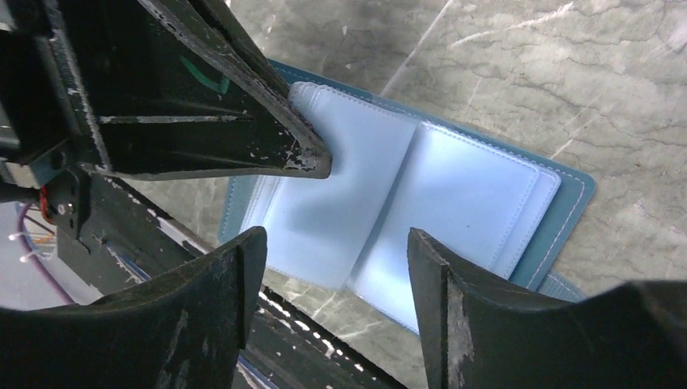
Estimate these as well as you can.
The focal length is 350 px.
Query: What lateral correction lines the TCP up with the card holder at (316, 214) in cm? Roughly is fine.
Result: 1 left
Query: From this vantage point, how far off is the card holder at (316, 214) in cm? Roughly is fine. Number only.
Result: 16
